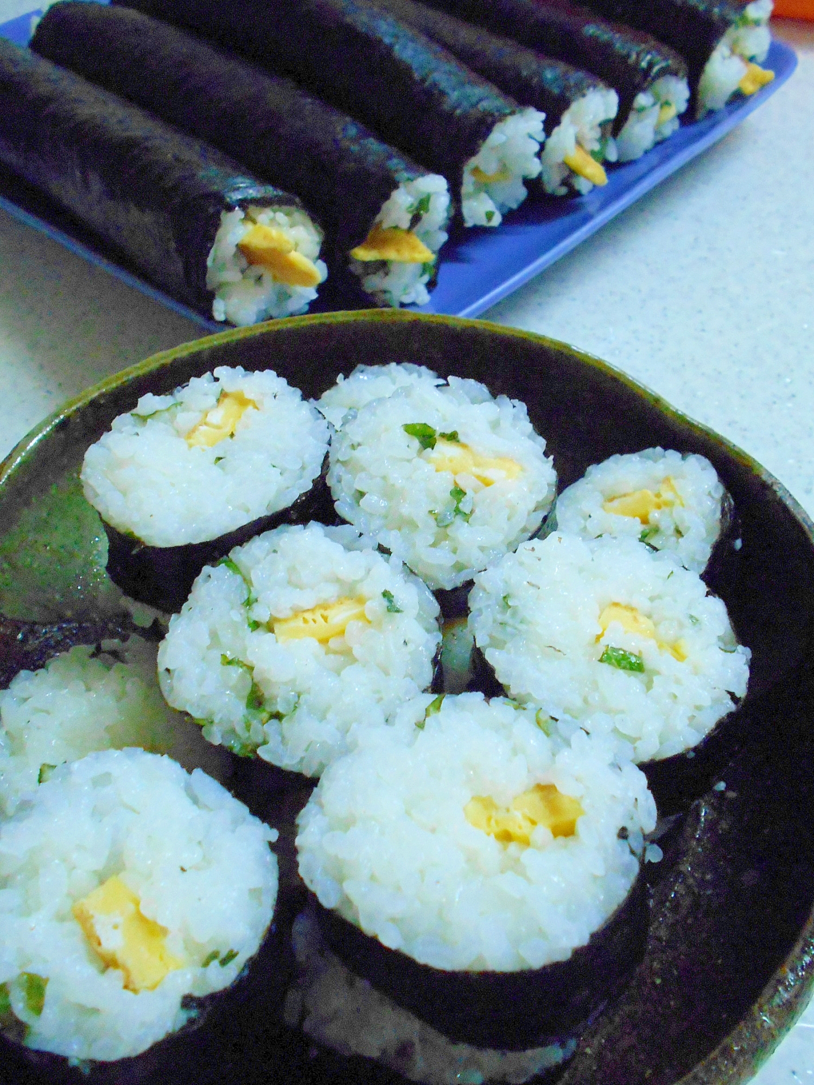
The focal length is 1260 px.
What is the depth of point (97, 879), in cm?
16.5
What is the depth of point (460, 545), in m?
0.210
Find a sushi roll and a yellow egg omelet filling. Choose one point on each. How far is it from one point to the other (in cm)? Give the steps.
Sushi roll: at (478, 869), depth ≈ 16.6 cm
Yellow egg omelet filling: at (125, 935), depth ≈ 16.0 cm
Gap in the image plane ≈ 4.6 cm
Depth gap = 16.6 - 16.0 = 0.6 cm
Distance = √(gap in the image plane² + depth gap²) = √(4.6² + 0.6²) = 4.6 cm
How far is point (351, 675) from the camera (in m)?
0.190
